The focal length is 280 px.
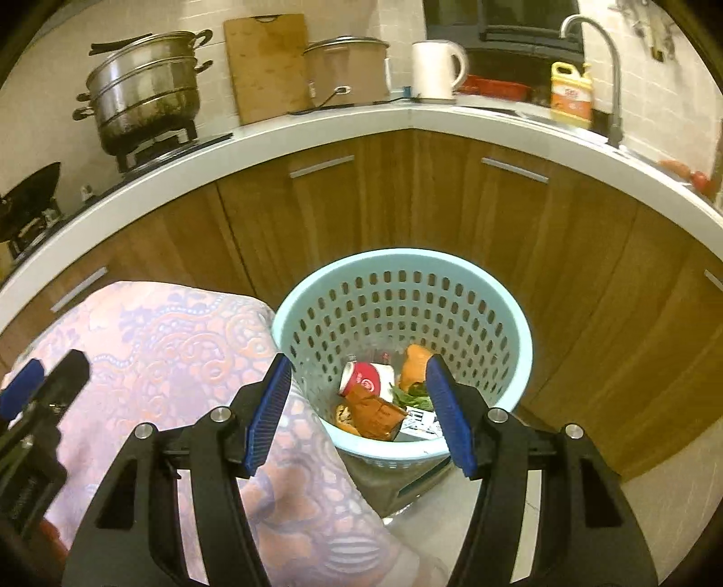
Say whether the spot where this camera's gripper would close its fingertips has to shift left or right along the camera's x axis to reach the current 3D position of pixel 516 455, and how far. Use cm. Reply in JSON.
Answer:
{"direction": "right", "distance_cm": 3.9}

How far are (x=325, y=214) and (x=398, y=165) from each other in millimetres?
222

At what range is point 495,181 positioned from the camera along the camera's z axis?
476 mm

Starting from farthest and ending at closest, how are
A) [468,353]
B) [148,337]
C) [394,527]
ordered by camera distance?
1. [394,527]
2. [468,353]
3. [148,337]

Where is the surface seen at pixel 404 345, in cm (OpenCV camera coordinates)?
(7.2, 8.4, 44.8)

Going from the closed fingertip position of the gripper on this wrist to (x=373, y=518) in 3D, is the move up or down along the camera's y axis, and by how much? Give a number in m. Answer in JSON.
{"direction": "down", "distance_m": 0.091}

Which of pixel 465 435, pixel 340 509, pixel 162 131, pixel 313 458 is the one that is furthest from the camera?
pixel 162 131

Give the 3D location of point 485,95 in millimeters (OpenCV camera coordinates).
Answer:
(479, -760, 784)

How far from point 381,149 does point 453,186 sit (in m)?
0.18

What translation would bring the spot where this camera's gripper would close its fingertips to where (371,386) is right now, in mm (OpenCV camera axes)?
(13, 91, 240)

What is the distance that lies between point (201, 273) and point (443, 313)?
0.41 meters

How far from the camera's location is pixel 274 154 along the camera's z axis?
1.332 ft

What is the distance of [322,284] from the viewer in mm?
346

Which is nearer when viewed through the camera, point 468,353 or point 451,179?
point 468,353

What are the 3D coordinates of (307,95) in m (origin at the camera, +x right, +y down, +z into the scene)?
(-0.199, -0.737, 0.829)

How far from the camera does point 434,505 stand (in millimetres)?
537

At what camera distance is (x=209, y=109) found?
0.68 metres

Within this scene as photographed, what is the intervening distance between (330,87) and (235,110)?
0.36m

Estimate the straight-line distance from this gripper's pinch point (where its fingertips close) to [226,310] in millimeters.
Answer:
157

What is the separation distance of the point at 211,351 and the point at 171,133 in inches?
24.47

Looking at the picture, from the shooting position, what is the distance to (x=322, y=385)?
14.63 inches

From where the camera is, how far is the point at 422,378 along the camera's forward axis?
391 mm

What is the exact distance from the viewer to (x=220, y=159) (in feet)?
1.16

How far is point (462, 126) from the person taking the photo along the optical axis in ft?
1.49

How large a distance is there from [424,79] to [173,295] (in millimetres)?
913

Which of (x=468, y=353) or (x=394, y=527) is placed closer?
(x=468, y=353)
